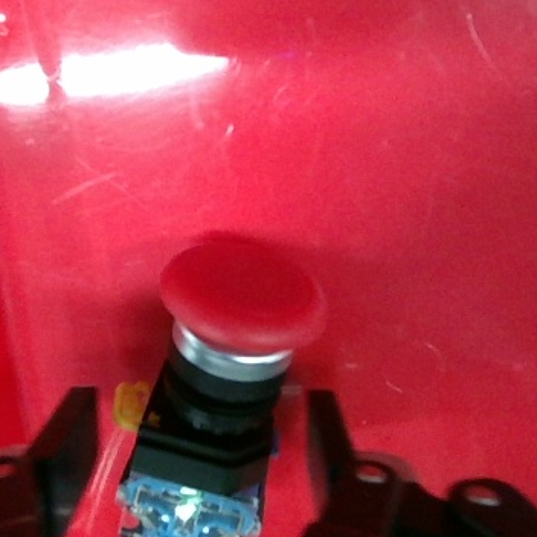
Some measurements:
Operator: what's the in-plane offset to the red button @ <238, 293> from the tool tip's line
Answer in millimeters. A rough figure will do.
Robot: right by 10, then up by 48
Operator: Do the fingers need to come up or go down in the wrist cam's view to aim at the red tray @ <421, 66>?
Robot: up
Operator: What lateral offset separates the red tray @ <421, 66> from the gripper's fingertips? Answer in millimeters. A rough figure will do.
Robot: right by 52
